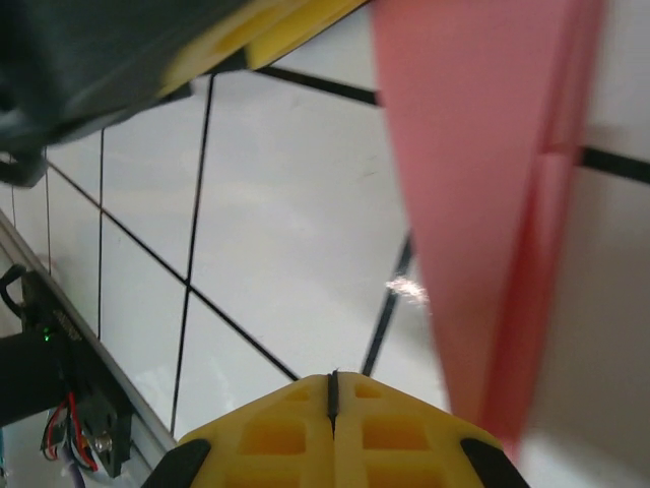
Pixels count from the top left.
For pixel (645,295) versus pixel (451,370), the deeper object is pixel (451,370).
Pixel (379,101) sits 0.108 m from the camera.
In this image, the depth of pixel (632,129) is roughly 0.074 m.
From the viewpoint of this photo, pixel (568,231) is 0.083 m away.
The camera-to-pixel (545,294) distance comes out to 0.088 m.
